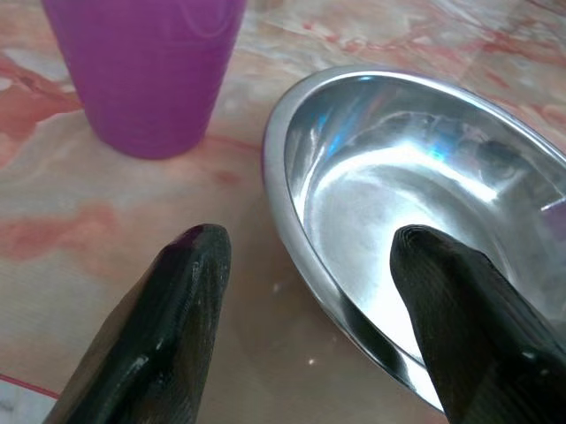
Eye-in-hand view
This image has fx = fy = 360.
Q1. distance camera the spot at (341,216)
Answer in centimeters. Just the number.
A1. 17.6

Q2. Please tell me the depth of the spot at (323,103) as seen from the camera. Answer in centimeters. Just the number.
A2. 16.5

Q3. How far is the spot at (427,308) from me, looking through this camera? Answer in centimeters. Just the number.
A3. 8.4

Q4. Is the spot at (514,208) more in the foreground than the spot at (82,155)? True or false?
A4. false

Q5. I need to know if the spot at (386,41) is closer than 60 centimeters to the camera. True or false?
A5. true

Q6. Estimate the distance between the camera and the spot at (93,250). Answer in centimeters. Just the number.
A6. 13.7

